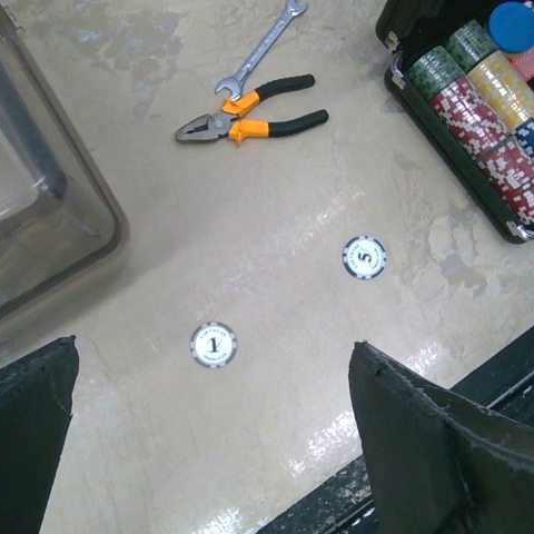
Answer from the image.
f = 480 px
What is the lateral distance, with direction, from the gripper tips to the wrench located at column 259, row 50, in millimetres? Right by 28 millimetres
